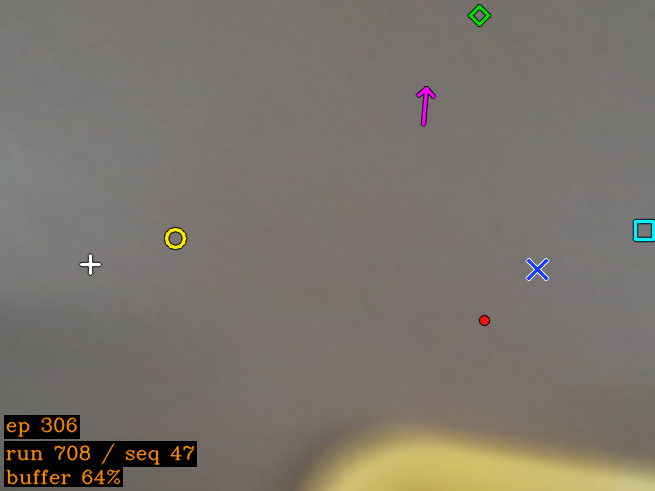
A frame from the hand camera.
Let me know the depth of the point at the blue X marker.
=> 31.1 centimeters
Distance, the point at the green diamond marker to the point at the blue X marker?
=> 8.5 centimeters
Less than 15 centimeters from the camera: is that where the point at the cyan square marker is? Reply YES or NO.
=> NO
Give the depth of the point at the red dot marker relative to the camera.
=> 31.2 centimeters
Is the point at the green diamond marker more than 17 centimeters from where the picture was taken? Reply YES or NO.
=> YES
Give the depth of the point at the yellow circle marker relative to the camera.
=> 32.7 centimeters
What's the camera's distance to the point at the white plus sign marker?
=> 33.1 centimeters
